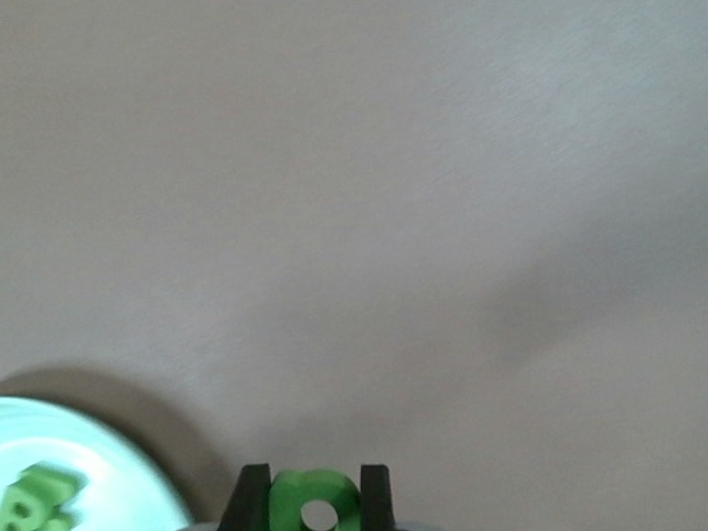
deeper object, the spot at pixel 23,151 vs the spot at pixel 690,448:
spot at pixel 23,151
straight-line distance the spot at pixel 23,151 to the spot at pixel 551,107 (cm):
25.3
depth reading for the spot at pixel 571,423 (cm):
25.8
the spot at pixel 142,190 depth value (cm):
28.5
distance from camera to the spot at pixel 558,15 (cm):
24.8
Euclidean the spot at pixel 558,15–the spot at pixel 690,448 (cm):
19.3
camera depth of the spot at pixel 606,268 (cm):
25.1
